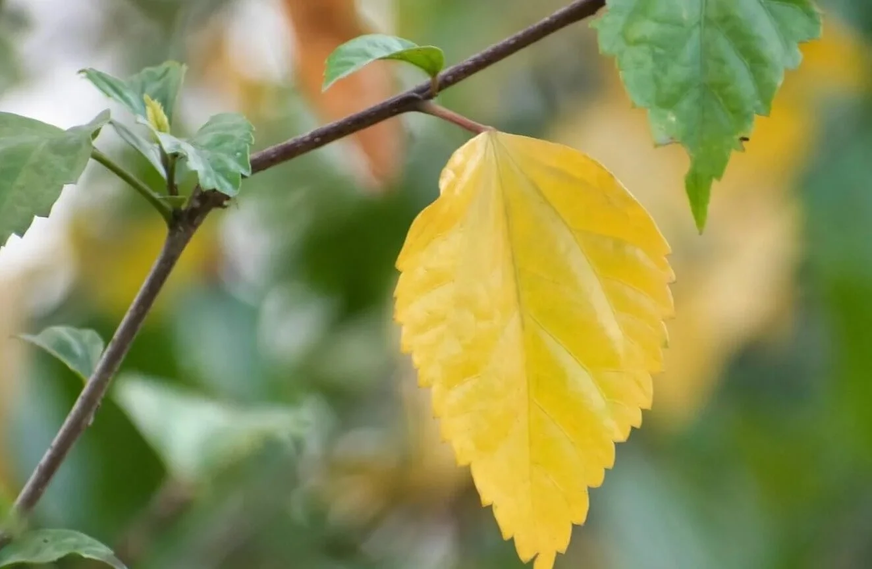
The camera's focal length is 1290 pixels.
Query: How wide is the thin twig located at 105,368 from the gripper's point of view?
Result: 0.3cm
Query: Before I do anything, I need to know how wide the reddish stem segment located at 452,116 is.
Result: 0.2cm
Query: Report the point-to-point distance between the small green leaflet located at 380,51 and the reddish stem segment located at 452,116.
Result: 1.7cm
Query: Actual length of the reddish stem segment located at 452,116, please.
Result: 1.4cm
